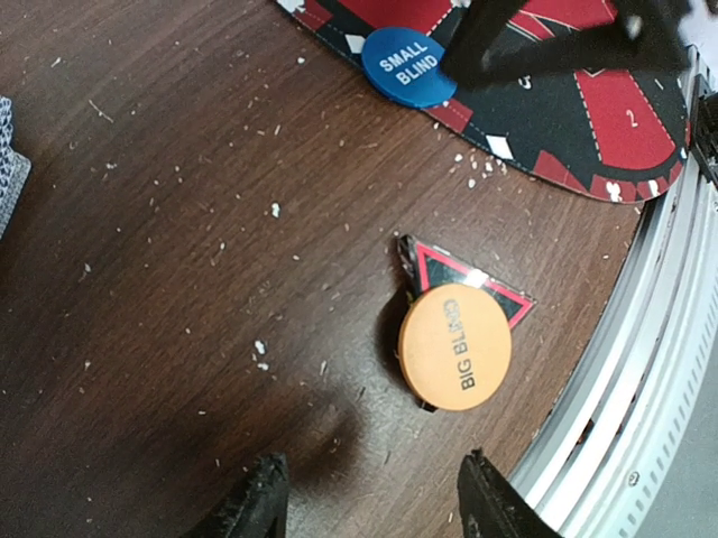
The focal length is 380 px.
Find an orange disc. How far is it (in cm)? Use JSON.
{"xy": [454, 339], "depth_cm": 13.6}
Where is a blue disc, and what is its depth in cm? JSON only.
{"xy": [399, 56], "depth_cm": 15.6}
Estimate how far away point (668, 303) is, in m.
0.209
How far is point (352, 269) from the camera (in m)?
0.142
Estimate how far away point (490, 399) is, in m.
0.154
